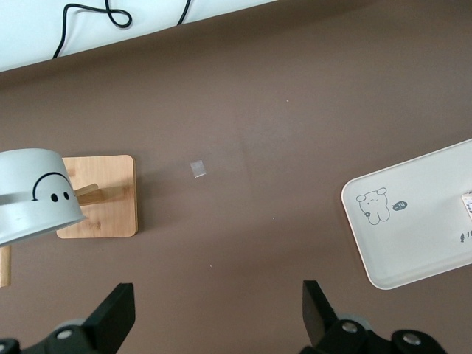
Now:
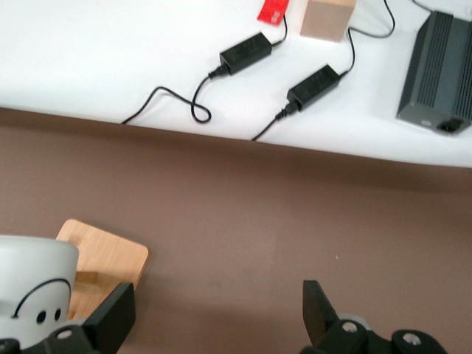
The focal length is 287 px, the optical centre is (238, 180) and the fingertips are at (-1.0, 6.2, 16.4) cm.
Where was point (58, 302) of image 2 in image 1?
[63, 188]
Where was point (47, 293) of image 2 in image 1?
[50, 182]
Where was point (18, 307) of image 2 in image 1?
[33, 194]
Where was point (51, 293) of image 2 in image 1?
[54, 182]
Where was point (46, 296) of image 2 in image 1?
[50, 184]
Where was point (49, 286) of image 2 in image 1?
[49, 177]
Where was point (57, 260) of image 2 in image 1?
[46, 160]
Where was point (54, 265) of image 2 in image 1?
[46, 164]
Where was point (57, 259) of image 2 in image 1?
[46, 159]
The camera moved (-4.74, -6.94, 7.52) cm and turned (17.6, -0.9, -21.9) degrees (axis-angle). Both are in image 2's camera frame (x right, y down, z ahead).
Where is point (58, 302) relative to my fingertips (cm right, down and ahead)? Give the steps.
Match in image 1: (63, 188)
Lens distortion: small
Corrected for the turn = (63, 188) rotated by (-17.6, 0.9, 21.9) degrees = (59, 209)
Disparity in y = 209 - 302 = -93 px
Pixels from centre = 209 - 180 = 29 px
Depth = (focal length · move down - pixels from centre · move ahead) / disparity = (287 · (-6.94) - 29 · 7.52) / (-93) = (-1991.78 - 218.08) / (-93) = -2209.86 / (-93) = 23.8 cm
Right of the camera ≈ -15.1 cm
Down from the camera ≈ 10.2 cm
From the fingertips = (right, down, depth) - fingertips = (-15.1, 10.2, 23.8) - (-1.0, 6.2, 16.4) = (-14.1, 4.0, 7.4) cm
Between the fingers? no
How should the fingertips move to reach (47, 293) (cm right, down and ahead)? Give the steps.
Match in image 1: (50, 182)
Lens distortion: small
Corrected for the turn = (50, 182) rotated by (-17.6, 0.9, 21.9) degrees = (50, 199)
Disparity in y = 199 - 293 = -94 px
Pixels from centre = 199 - 180 = 19 px
Depth = (focal length · move down - pixels from centre · move ahead) / disparity = (287 · (-6.94) - 19 · 7.52) / (-94) = (-1991.78 - 142.88) / (-94) = -2134.66 / (-94) = 22.7 cm
Right of the camera ≈ -15.3 cm
Down from the camera ≈ 9.0 cm
From the fingertips = (right, down, depth) - fingertips = (-15.3, 9.0, 22.7) - (-1.0, 6.2, 16.4) = (-14.3, 2.8, 6.3) cm
Between the fingers? no
